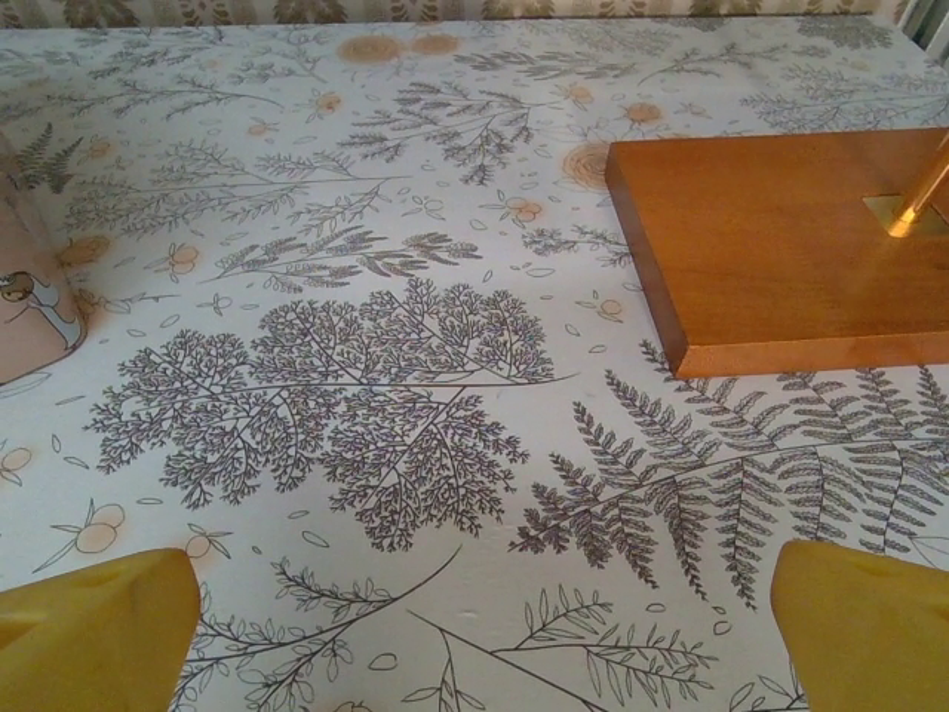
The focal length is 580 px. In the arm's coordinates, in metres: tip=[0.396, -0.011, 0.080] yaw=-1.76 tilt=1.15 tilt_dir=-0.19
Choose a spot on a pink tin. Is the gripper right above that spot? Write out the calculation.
Pink tin: at (30, 297)
Spot straight below the gripper: (488, 672)
Error right in the image ≈ -0.147 m
Error up in the image ≈ 0.105 m
Image right, in the arm's axes = (cos(yaw), sin(yaw)) = (cos(-1.76), sin(-1.76)) = (-0.188, -0.982)
Image up, in the arm's axes = (-sin(yaw), cos(yaw)) = (0.982, -0.188)
Move = error right × image right + error up × image up = -0.147 × (-0.188, -0.982) + 0.105 × (0.982, -0.188) = (0.131, 0.125) m
New position = tip + move = (0.396, -0.011) + (0.131, 0.125) = (0.527, 0.114) m
Length of the move = √(0.131² + 0.125²) = 0.181 m
Lined up (within 0.02 m)? 0.181 ≥ 0.02, so no
